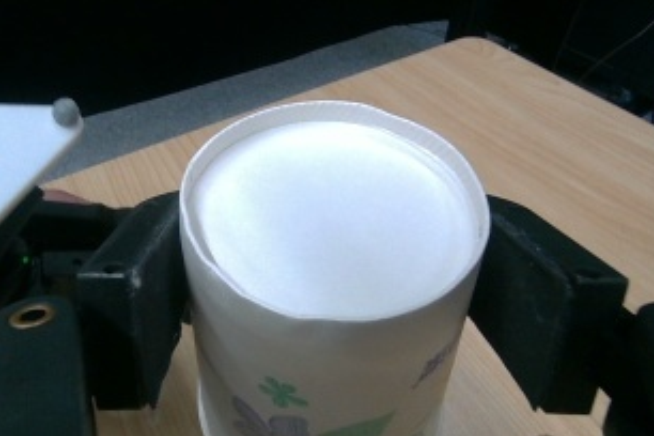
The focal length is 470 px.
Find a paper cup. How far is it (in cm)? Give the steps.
Pixel: (334, 204)
Edges: (191, 281), (473, 281)
Span in the image = 473 - 191 = 282 px
Real span ≈ 4.7 cm
Depth = focal length × real span / span in the image = 470 × 4.7 / 282 = 7.8 cm
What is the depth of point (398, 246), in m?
0.078
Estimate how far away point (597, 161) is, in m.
0.364
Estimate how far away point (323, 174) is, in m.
0.090
